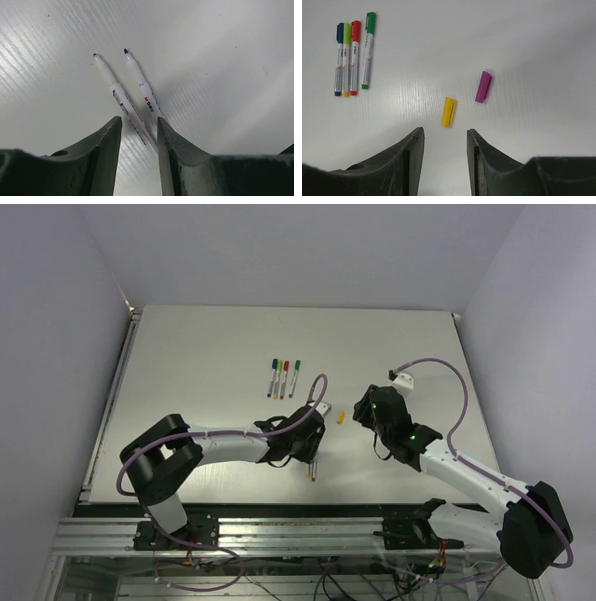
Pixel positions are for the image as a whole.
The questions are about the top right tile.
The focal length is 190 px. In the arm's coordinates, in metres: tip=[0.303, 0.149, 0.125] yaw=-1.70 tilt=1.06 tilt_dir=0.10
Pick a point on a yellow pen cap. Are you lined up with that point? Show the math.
Yellow pen cap: at (448, 111)
Going straight down, the gripper lands at: (483, 132)
Offset right in the picture ≈ -0.046 m
Offset up in the picture ≈ 0.030 m
Picture right, in the arm's axes = (cos(yaw), sin(yaw)) = (cos(-1.70), sin(-1.70)) = (-0.129, -0.992)
Picture up, in the arm's axes = (-sin(yaw), cos(yaw)) = (0.992, -0.129)
Move = offset right × picture right + offset up × picture up = -0.046 × (-0.129, -0.992) + 0.030 × (0.992, -0.129) = (0.036, 0.042) m
Goal = tip + move = (0.303, 0.149) + (0.036, 0.042) = (0.339, 0.191) m
Length of the move = √(0.036² + 0.042²) = 0.055 m
Lined up (within 0.02 m)? 0.055 ≥ 0.02, so no
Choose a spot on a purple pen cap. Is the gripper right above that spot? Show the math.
Purple pen cap: at (483, 86)
Going straight down, the gripper lands at: (483, 132)
Offset right in the picture ≈ 0.004 m
Offset up in the picture ≈ 0.061 m
Picture right, in the arm's axes = (cos(yaw), sin(yaw)) = (cos(-1.70), sin(-1.70)) = (-0.129, -0.992)
Picture up, in the arm's axes = (-sin(yaw), cos(yaw)) = (0.992, -0.129)
Move = offset right × picture right + offset up × picture up = 0.004 × (-0.129, -0.992) + 0.061 × (0.992, -0.129) = (0.060, -0.012) m
Goal = tip + move = (0.303, 0.149) + (0.060, -0.012) = (0.363, 0.137) m
Length of the move = √(0.060² + (-0.012)²) = 0.061 m
Lined up (within 0.02 m)? 0.061 ≥ 0.02, so no
